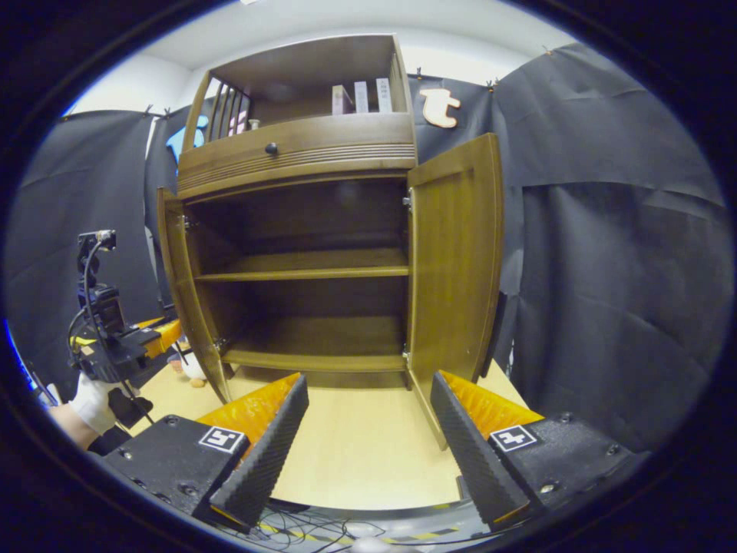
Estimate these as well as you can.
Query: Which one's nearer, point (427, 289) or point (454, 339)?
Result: point (454, 339)
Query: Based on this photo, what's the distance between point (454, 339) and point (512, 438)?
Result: 24.0 centimeters
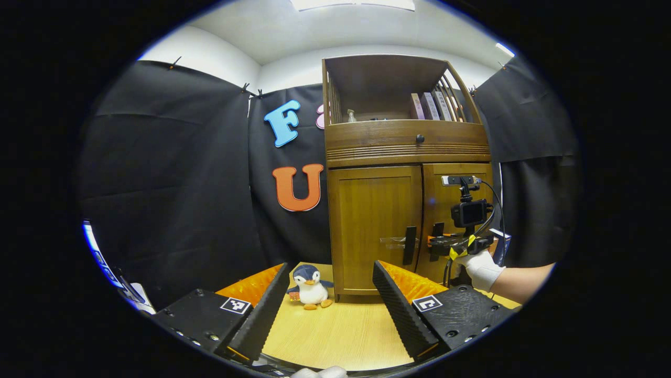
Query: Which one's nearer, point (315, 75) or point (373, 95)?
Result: point (373, 95)
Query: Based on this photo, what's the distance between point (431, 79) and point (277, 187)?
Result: 107.6 centimeters
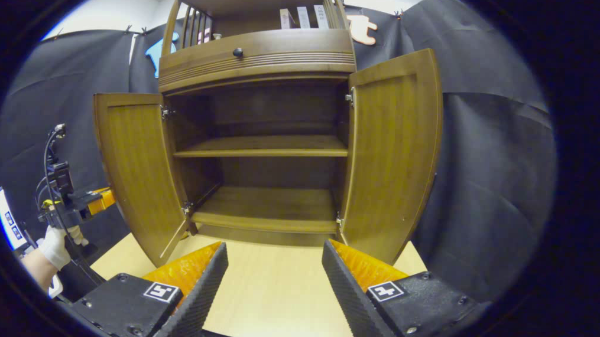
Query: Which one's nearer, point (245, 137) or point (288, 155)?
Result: point (288, 155)
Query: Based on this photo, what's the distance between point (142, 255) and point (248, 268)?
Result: 42.9 centimeters
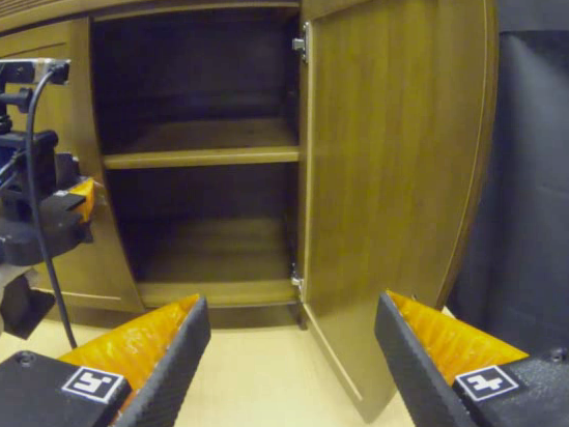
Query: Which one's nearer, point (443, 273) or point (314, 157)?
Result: point (443, 273)
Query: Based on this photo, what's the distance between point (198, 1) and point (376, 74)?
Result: 24.4 centimeters
